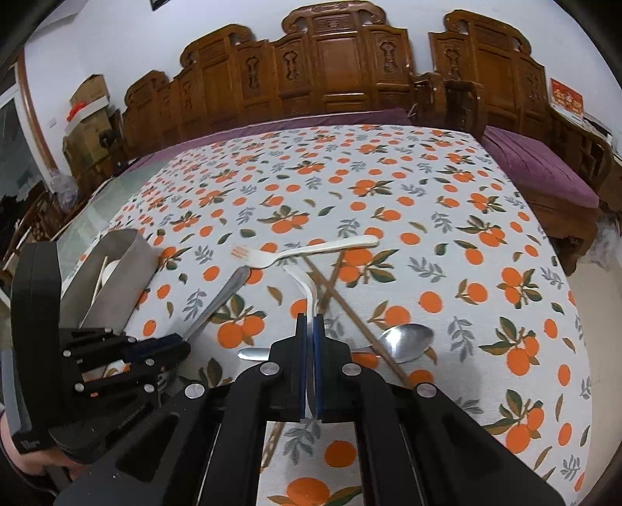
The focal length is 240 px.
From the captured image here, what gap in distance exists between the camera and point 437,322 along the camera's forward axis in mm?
168

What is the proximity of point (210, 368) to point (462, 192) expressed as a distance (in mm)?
361

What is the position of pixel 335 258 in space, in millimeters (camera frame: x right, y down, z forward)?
(25, -5, 232)

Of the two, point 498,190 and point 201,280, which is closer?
point 201,280

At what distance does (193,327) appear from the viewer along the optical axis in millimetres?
204

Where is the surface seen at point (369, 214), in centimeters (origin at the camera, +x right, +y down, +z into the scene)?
(6.9, -5.6, 26.7)

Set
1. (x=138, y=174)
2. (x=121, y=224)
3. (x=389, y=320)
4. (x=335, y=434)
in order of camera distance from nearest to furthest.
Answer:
1. (x=335, y=434)
2. (x=389, y=320)
3. (x=121, y=224)
4. (x=138, y=174)

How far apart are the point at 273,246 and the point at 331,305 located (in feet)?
0.32

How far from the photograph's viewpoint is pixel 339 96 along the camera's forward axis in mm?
946

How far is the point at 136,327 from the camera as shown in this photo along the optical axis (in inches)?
8.37

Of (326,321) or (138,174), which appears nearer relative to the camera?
(326,321)

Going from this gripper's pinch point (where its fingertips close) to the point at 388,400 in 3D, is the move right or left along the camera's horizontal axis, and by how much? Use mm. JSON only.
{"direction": "right", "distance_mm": 23}

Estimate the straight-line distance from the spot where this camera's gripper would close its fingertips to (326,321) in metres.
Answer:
0.06

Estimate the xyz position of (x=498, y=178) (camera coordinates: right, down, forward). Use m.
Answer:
(0.317, -0.142, 0.289)

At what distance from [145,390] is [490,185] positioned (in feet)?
1.52

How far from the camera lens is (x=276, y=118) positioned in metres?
1.08

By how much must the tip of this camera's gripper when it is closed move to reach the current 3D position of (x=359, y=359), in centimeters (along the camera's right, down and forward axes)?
(3.6, 3.4, 3.4)

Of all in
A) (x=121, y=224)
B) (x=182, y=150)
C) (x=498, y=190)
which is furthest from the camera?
(x=182, y=150)

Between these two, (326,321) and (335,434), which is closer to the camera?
(335,434)

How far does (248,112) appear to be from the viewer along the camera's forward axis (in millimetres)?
1100

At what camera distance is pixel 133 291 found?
0.23 meters

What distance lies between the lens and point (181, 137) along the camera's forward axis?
127.2 cm

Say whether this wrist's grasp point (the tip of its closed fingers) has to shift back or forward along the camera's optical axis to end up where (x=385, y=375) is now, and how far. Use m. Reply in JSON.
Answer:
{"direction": "forward", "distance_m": 0.022}

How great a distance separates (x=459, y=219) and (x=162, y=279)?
36.6 centimetres

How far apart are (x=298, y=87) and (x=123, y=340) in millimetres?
1254

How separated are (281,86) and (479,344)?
4.288 ft

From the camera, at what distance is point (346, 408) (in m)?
0.07
